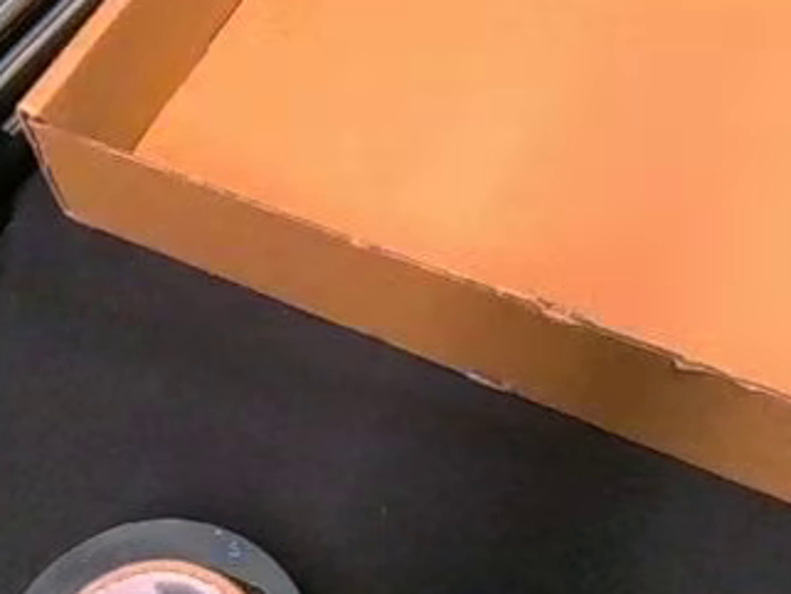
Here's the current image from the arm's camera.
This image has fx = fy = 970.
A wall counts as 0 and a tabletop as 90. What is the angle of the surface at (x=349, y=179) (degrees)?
89

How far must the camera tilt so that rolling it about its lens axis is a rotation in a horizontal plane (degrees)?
34

